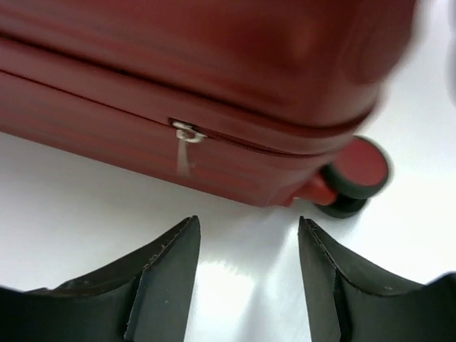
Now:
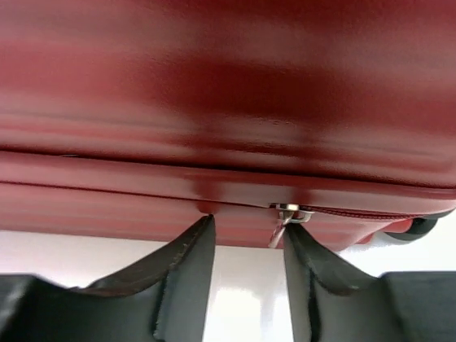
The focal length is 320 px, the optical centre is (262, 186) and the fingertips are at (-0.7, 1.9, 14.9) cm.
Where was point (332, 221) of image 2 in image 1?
[237, 161]
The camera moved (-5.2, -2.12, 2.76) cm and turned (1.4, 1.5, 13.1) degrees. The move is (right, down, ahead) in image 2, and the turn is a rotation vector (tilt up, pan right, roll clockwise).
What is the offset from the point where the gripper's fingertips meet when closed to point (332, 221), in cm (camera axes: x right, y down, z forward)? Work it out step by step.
In image 1: (237, 161)
Lens distortion: small
Corrected for the turn = (237, 161) rotated by (-1.4, -1.5, -13.1) degrees = (225, 176)
Disparity in x = 225 - 332 = -107 px
Pixels from centre = 225 - 262 = -37 px
Depth = (focal length × move right - pixels from centre × move ahead) / disparity = (320 × (-5.2) - (-37) × 2.76) / (-107) = (-1664 - (-102.12)) / (-107) = -1561.88 / (-107) = 14.6 cm
Right of the camera = (x - centre x) × depth / focal length = (332 - 262) × 14.6 / 320 = 3.2 cm
Down from the camera = (y - centre y) × depth / focal length = (221 - 186) × 14.6 / 320 = 1.6 cm
Offset = (right, down, depth) - fingertips = (3.2, 1.6, 14.6) - (-0.7, 1.9, 14.9) = (3.9, -0.3, -0.3) cm
Would closing now pinch that exact spot? maybe
